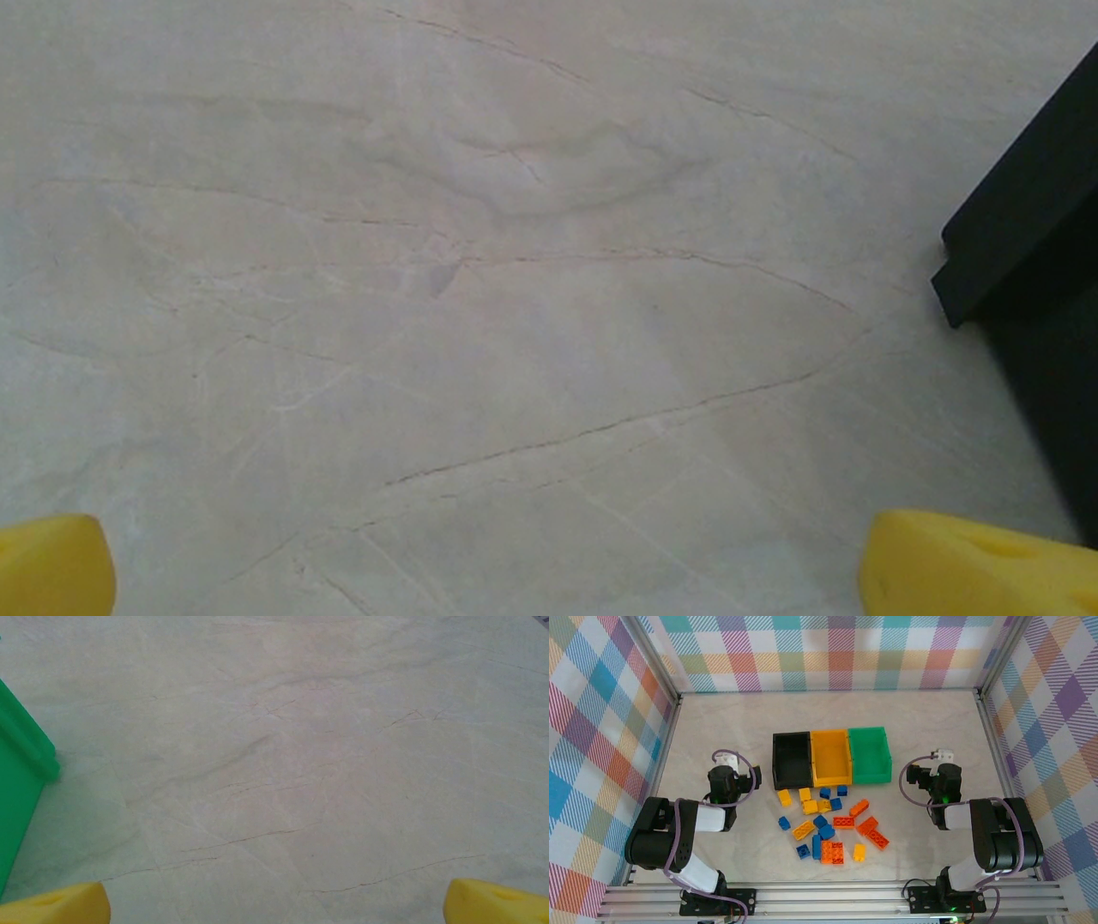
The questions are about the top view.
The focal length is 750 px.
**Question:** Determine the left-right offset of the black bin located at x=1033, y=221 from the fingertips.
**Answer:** Centering the tool tip on the black bin located at x=1033, y=221 calls for a sideways translation of 11.2 cm right.

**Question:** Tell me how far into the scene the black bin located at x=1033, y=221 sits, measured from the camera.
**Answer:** The black bin located at x=1033, y=221 is at a depth of 15.0 cm.

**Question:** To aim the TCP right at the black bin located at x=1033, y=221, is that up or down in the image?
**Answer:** In my own camera frame, to point at the black bin located at x=1033, y=221 I have to go up.

